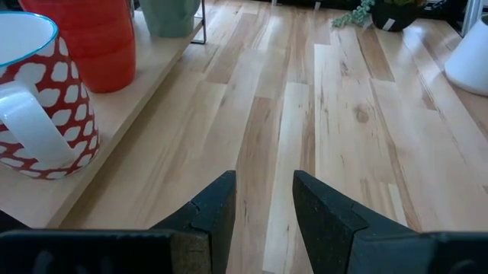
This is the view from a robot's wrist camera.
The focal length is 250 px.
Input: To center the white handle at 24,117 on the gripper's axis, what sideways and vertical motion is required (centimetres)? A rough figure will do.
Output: left: 13 cm, then up: 2 cm
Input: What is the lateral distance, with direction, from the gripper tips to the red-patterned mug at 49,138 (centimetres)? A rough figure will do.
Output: left: 13 cm
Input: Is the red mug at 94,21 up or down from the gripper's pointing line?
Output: up
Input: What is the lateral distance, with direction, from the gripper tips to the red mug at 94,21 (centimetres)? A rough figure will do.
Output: left: 15 cm
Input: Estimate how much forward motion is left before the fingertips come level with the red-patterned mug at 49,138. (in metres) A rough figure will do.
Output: 0.04 m
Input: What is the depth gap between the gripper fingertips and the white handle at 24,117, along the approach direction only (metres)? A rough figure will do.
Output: 0.03 m
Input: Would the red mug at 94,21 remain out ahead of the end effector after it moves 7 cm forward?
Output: yep
